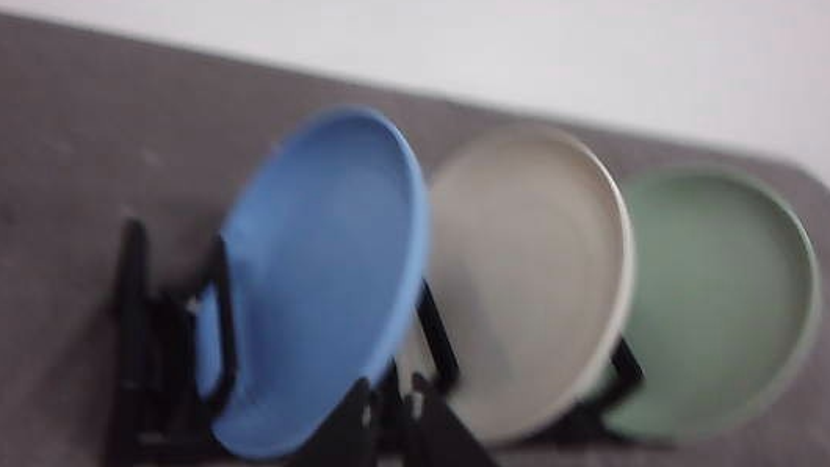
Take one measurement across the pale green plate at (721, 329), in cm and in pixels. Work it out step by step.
True size ≈ 18.2 cm
Edge pixels: (707, 434), (727, 171)
Size in pixels = sqrt((727 - 707)^2 + (434 - 171)^2) = 264 px
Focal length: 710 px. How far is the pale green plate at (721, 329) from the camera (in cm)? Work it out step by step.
Distance = focal length * true size / size in pixels = 710 * 18.2 / 264 = 48.9 cm
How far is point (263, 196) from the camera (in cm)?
46.8
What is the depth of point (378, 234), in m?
0.39
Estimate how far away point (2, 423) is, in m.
0.39
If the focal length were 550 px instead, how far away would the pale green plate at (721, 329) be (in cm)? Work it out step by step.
Distance = focal length * true size / size in pixels = 550 * 18.2 / 264 = 37.9 cm
